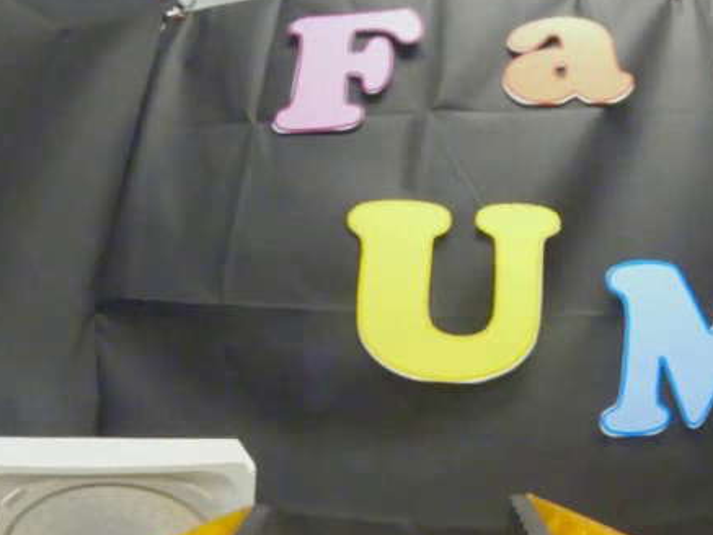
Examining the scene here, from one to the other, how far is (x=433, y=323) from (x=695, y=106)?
68.7 cm

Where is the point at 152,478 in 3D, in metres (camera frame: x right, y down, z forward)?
(-0.167, 0.191, 0.365)

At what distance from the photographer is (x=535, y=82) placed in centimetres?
89.4

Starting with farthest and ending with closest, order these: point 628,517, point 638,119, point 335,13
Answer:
point 335,13, point 638,119, point 628,517

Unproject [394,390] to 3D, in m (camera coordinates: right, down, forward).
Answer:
(0.060, 0.229, 0.828)

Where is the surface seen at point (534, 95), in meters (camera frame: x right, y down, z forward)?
(0.329, -0.371, 0.890)

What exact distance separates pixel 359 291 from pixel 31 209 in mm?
633

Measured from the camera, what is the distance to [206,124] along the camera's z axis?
103.5 cm

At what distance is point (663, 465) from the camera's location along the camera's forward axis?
27.00 inches

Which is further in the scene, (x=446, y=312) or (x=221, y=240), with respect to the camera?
(x=221, y=240)

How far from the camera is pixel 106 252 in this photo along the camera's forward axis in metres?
0.99

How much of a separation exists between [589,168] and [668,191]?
14.9cm

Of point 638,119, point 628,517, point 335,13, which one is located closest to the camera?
point 628,517

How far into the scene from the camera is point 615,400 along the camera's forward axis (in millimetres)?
734

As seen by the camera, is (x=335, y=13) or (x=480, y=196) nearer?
(x=480, y=196)

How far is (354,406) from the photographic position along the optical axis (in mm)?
837

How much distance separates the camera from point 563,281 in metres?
0.80

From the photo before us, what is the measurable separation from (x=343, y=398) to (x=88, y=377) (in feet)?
1.69

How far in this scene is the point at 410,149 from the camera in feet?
3.02

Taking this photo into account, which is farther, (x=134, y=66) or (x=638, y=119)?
(x=134, y=66)

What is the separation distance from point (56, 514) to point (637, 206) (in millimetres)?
926

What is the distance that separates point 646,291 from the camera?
0.76 meters

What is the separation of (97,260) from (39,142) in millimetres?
293
